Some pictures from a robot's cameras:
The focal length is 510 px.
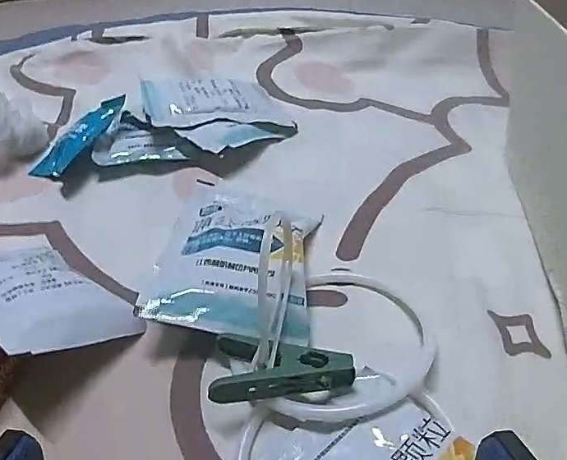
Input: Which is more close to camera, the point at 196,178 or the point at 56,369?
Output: The point at 56,369.
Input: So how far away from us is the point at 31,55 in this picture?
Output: 45.3 cm.
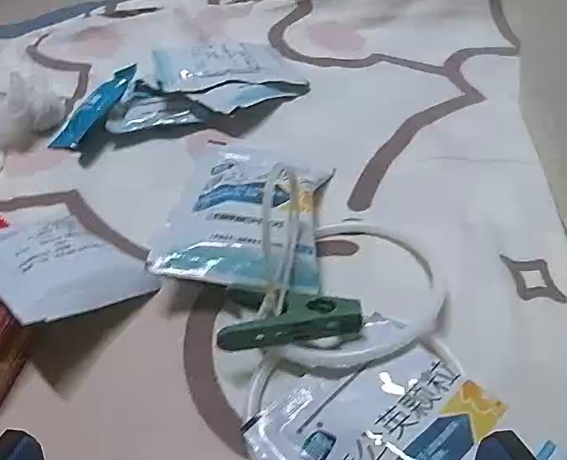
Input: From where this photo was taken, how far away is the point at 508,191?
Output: 24.1 cm.
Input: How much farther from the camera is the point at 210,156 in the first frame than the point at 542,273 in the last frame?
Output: 10.6 cm.
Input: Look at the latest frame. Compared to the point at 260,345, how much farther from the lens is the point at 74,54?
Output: 24.1 cm.
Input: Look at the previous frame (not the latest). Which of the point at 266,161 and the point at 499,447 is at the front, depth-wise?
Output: The point at 499,447.
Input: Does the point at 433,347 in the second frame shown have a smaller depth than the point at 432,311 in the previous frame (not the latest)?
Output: Yes.
